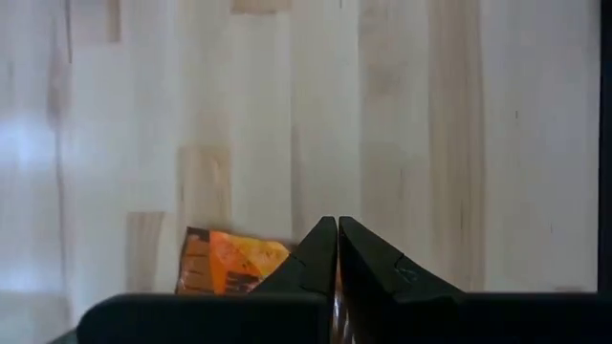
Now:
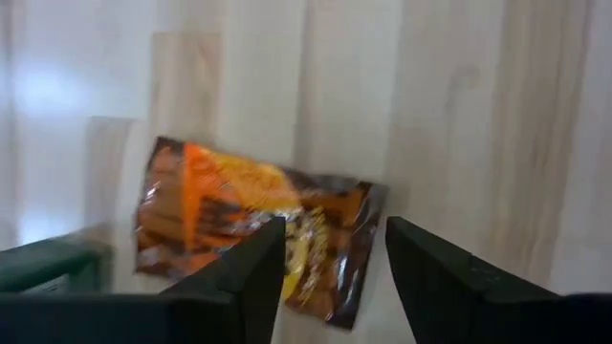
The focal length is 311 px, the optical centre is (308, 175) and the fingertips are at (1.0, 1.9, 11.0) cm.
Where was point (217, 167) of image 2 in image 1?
[236, 248]
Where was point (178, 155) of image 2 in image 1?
[205, 241]
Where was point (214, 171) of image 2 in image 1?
[234, 251]
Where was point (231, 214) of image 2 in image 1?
[251, 283]
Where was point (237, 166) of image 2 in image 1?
[251, 246]
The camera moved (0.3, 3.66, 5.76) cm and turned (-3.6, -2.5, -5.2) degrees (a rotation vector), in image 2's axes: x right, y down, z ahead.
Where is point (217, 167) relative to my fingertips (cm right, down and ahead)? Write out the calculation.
Match in image 1: (236, 248)
Lens distortion: small
Without the rotation = (236, 248) rotated by (3.6, 2.5, 5.2) degrees = (246, 221)
Shift in y = 221 - 167 = 54 px
Pixels from centre = 221 - 175 = 46 px
Depth = (focal length * move down - pixels from centre * move ahead) / shift = (311 * 3.66 - 46 * 5.76) / 54 = (1138.26 - 264.96) / 54 = 873.3 / 54 = 16.2 cm
Right of the camera = (x - centre x) * depth / focal length = (217 - 308) * 16.2 / 311 = -4.7 cm
Down from the camera = (y - centre y) * depth / focal length = (167 - 175) * 16.2 / 311 = -0.4 cm
From the fingertips = (right, down, depth) - fingertips = (-4.7, -0.4, 16.2) - (1.0, 1.9, 11.0) = (-5.7, -2.3, 5.2) cm
Between the fingers? no
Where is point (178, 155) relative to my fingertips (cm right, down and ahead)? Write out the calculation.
Match in image 1: (205, 241)
Lens distortion: small
Without the rotation = (205, 241) rotated by (3.6, 2.5, 5.2) degrees = (216, 211)
Shift in y = 211 - 155 = 56 px
Pixels from centre = 211 - 175 = 36 px
Depth = (focal length * move down - pixels from centre * move ahead) / shift = (311 * 3.66 - 36 * 5.76) / 56 = (1138.26 - 207.36) / 56 = 930.9 / 56 = 16.6 cm
Right of the camera = (x - centre x) * depth / focal length = (178 - 308) * 16.6 / 311 = -6.9 cm
Down from the camera = (y - centre y) * depth / focal length = (155 - 175) * 16.6 / 311 = -1.1 cm
From the fingertips = (right, down, depth) - fingertips = (-6.9, -1.1, 16.6) - (1.0, 1.9, 11.0) = (-7.9, -3.0, 5.6) cm
Between the fingers? no
